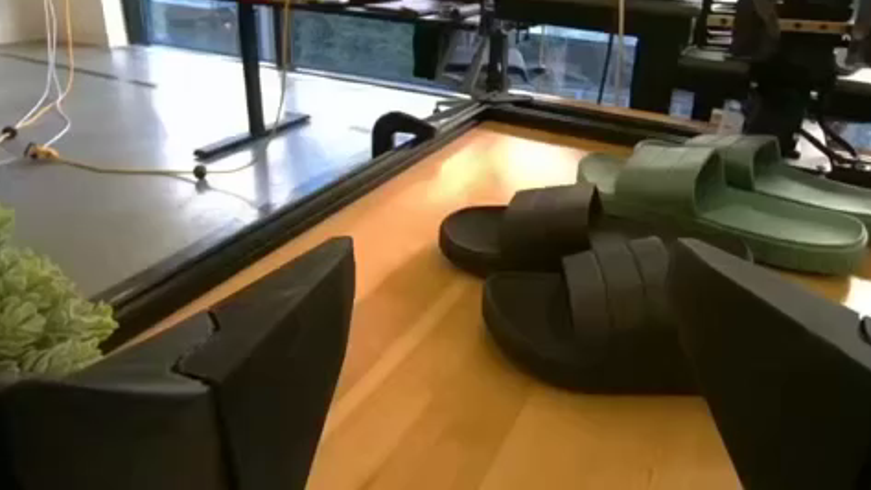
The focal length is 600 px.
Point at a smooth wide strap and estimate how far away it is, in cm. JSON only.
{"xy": [667, 177], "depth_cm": 54.3}
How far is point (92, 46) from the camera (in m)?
5.124
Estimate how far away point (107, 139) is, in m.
3.217
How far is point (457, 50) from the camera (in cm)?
315.8
